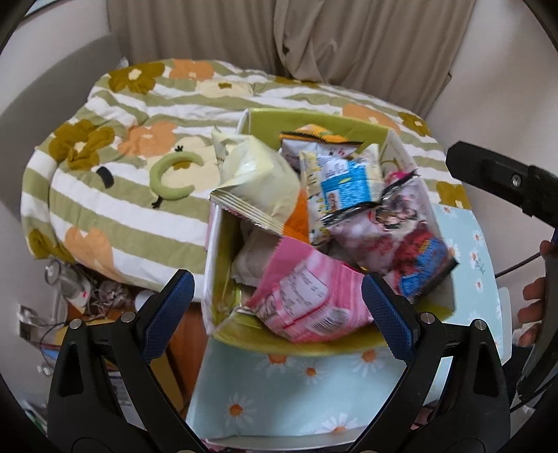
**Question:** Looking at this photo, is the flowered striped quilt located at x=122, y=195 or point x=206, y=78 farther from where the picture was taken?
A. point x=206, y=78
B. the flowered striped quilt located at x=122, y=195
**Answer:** A

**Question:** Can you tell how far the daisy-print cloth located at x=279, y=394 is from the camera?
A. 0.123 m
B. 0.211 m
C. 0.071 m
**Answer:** B

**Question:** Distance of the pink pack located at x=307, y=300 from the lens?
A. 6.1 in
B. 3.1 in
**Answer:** A

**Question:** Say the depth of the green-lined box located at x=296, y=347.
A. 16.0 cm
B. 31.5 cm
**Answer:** A

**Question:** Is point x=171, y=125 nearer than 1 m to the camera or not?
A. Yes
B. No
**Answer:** A

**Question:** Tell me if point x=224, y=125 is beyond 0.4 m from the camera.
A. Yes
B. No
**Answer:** A

